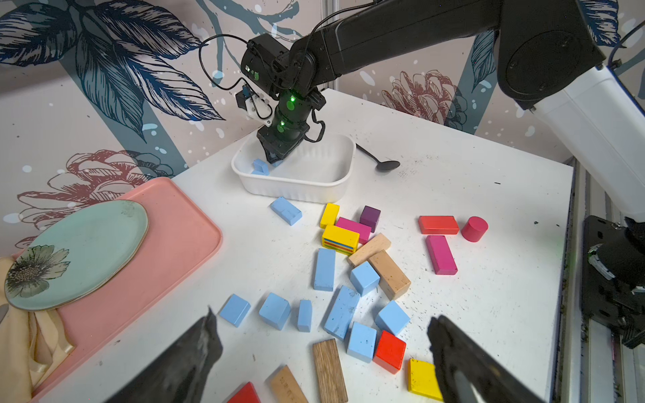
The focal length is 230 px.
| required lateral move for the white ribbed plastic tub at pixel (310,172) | Left |
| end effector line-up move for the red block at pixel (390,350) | Right: 82 mm / down: 182 mm |
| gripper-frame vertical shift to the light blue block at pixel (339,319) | Down: 185 mm |
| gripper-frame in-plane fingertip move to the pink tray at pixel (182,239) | Left: 251 mm / down: 163 mm |
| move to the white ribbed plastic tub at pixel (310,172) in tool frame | Left: 24 mm / down: 101 mm / forward: 426 mm |
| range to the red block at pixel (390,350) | 265 mm |
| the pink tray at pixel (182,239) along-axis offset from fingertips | 271 mm |
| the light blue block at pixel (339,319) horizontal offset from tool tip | Right: 24 mm |
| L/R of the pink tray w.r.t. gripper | Left |
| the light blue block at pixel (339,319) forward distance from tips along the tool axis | 138 mm |
